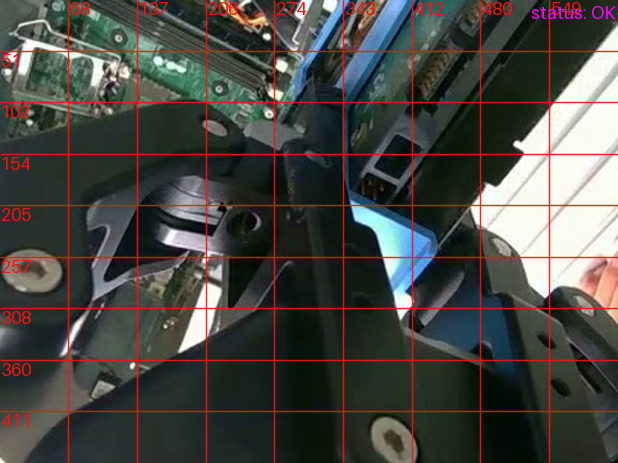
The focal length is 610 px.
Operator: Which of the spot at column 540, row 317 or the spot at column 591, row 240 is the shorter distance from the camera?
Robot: the spot at column 540, row 317
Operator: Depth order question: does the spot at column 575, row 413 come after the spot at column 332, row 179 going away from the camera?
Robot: nope
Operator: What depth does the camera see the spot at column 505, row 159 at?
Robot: 0.116 m
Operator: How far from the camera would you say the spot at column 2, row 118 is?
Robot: 0.448 m
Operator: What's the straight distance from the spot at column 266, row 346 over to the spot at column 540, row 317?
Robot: 0.049 m
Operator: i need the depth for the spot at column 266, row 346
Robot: 0.079 m
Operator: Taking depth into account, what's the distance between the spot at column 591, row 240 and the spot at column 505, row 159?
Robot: 0.415 m
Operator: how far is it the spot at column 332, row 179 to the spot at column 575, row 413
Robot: 0.054 m
